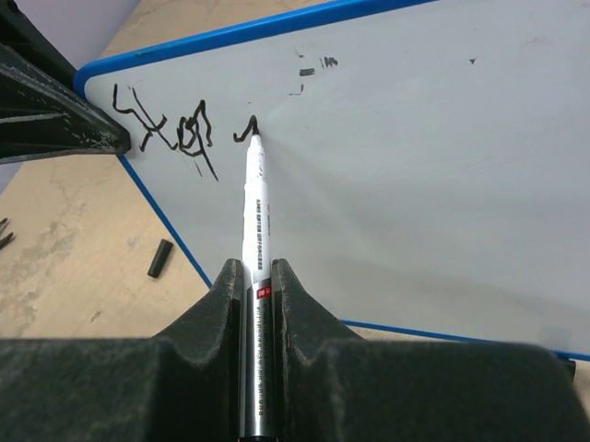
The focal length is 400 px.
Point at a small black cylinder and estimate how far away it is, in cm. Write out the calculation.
Position in the image: (164, 248)
Endpoints: (151, 277), (167, 241)
Size in the image = √((167 - 151)² + (277 - 241)²) = 39 px
True size ≈ 3.9 cm
Distance = focal length · true size / size in the image = 400 · 3.9 / 39 = 40.0 cm
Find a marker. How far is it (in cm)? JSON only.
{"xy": [256, 344], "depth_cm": 10.0}
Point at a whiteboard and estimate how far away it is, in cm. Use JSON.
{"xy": [449, 110], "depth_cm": 14.9}
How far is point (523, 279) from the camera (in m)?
0.196
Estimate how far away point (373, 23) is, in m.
0.138
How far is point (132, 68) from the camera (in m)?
0.184
